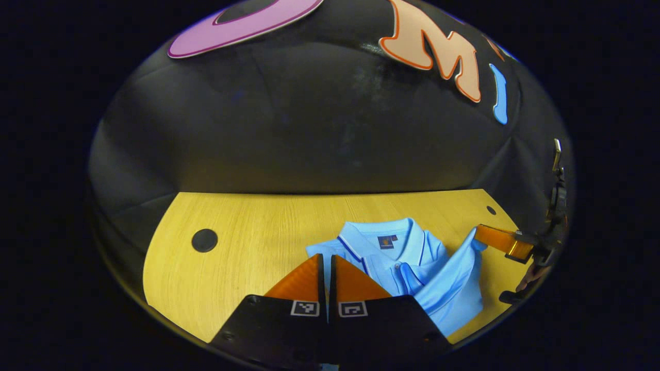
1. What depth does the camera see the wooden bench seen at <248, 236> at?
approx. 9.3 inches
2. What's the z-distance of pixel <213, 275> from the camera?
approx. 6.4 inches
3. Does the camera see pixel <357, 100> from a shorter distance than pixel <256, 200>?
yep
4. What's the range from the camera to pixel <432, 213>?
approx. 14.0 inches
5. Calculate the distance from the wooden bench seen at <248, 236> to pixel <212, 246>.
approx. 2.7 inches
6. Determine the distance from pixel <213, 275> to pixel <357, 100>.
approx. 14.5 inches
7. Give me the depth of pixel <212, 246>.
approx. 7.9 inches
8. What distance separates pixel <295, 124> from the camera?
approx. 9.0 inches
